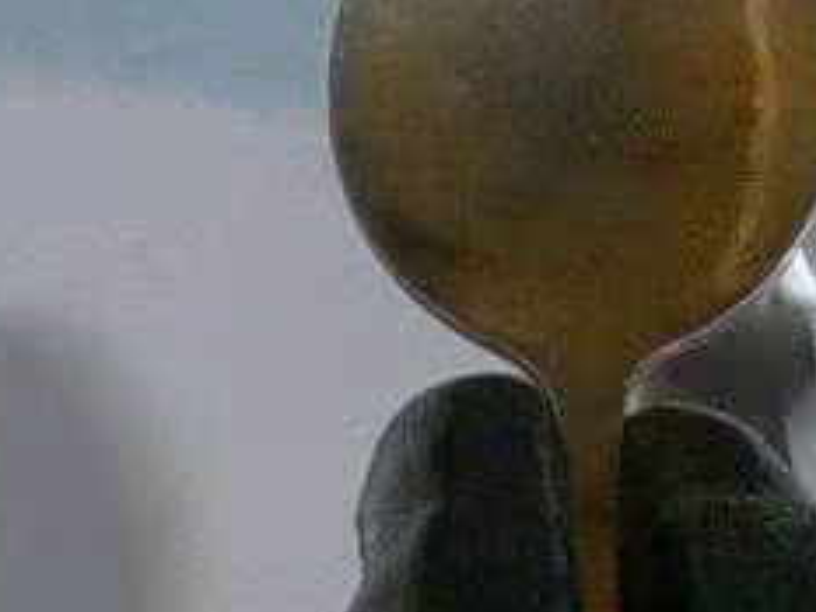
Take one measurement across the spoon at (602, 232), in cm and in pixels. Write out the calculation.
Real span ≈ 3.7 cm
Edge pixels: (332, 128), (753, 290)
Apparent span = √((753 − 332)² + (290 − 128)²) = 451 px
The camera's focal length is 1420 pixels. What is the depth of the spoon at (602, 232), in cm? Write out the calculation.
Depth = focal length × real span ÷ apparent span = 1420 × 3.7 ÷ 451 = 11.6 cm
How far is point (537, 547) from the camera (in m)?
0.07
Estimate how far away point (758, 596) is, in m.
0.07
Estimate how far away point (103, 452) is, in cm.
17.1
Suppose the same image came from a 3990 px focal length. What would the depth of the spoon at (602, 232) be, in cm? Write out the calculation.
Depth = focal length × real span ÷ apparent span = 3990 × 3.7 ÷ 451 = 32.7 cm
